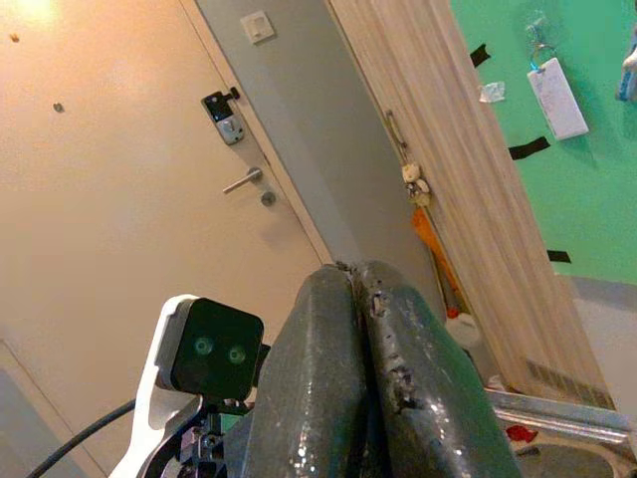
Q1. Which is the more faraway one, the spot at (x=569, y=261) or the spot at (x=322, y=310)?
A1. the spot at (x=569, y=261)

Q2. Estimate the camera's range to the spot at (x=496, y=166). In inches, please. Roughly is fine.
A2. 30 inches

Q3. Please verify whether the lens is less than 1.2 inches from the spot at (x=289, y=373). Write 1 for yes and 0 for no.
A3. 0

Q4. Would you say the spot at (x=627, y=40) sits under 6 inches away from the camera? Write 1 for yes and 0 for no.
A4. 0

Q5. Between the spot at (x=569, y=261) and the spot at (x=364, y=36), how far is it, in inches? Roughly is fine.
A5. 27 inches

